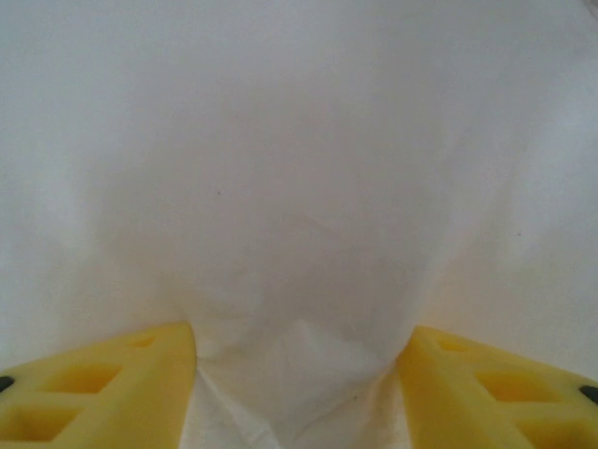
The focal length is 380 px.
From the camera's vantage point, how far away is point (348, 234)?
9.6 cm

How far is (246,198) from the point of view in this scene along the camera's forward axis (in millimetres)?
93

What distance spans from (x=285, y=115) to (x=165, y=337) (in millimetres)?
57

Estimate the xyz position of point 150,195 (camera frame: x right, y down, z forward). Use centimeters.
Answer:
(-3.5, -0.7, 8.9)

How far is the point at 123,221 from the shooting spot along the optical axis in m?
0.090

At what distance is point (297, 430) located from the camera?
9.7 cm

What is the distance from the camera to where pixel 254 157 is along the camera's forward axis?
91mm

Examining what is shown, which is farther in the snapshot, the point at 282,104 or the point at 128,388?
the point at 282,104

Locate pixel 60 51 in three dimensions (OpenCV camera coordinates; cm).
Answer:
(-5.3, -3.9, 8.3)

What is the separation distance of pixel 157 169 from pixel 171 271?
2.5cm

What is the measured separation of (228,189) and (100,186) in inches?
1.19

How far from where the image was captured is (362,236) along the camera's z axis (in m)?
0.096

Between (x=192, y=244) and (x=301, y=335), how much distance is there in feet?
0.117

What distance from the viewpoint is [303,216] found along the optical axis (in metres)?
0.094

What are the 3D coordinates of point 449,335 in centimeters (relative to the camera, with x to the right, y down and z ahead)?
(3.3, 2.4, 8.4)

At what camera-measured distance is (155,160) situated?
0.290 feet

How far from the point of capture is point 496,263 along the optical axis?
0.099m

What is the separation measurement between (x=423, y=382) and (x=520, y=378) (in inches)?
0.69

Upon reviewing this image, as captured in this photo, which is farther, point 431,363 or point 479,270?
point 479,270

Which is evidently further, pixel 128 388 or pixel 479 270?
pixel 479 270

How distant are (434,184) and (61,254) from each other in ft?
0.305
